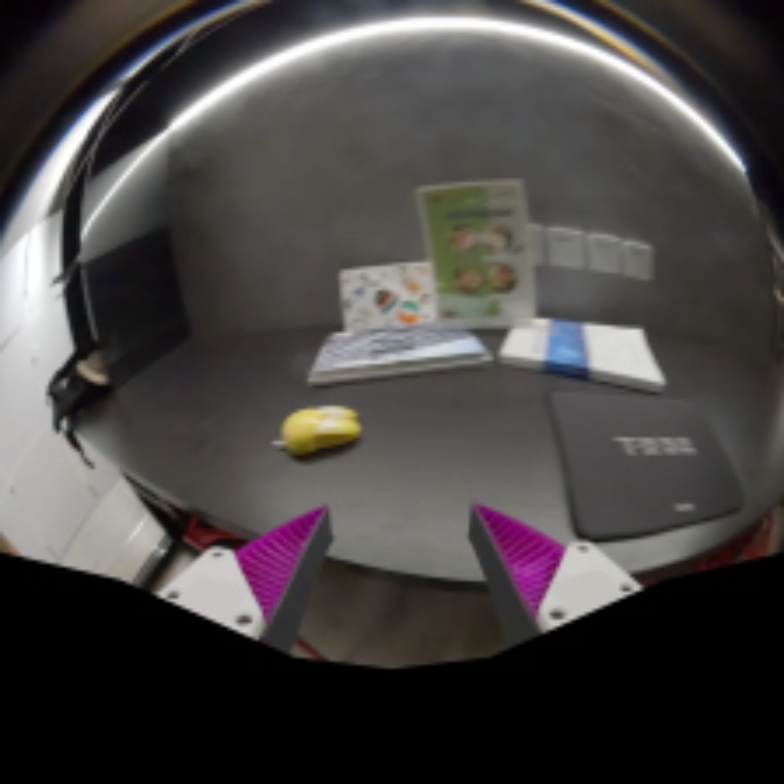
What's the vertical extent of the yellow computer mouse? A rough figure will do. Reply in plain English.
The yellow computer mouse stands 4 centimeters high.
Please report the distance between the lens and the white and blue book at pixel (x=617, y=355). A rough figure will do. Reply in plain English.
The estimated depth of the white and blue book at pixel (x=617, y=355) from the camera is 44 centimeters.
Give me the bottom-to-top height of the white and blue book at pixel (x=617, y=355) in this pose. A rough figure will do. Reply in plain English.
The white and blue book at pixel (x=617, y=355) stands 3 centimeters high.
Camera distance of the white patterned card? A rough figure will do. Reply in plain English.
The white patterned card appears at a camera distance of 69 centimeters.
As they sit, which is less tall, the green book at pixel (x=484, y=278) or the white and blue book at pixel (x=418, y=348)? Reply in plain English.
The one that's less tall is the white and blue book.
